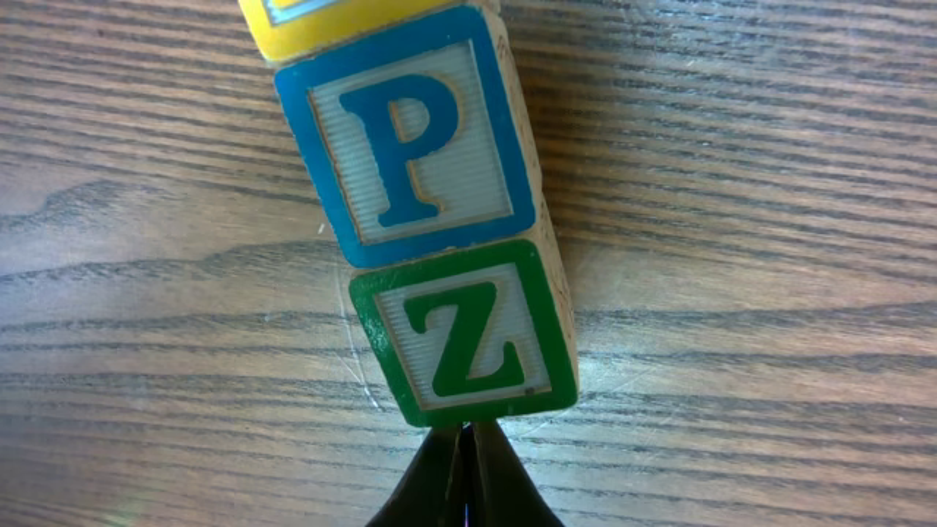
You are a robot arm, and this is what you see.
### If the image is split into two equal columns numbered 0 and 1 from the right, which holds the yellow block at (297, 27), column 0 or column 1?
column 1

### Looking from the camera, where would a wedge on the green block at (460, 314) stop it from drifting sideways into the yellow block at (297, 27), left or right?
left

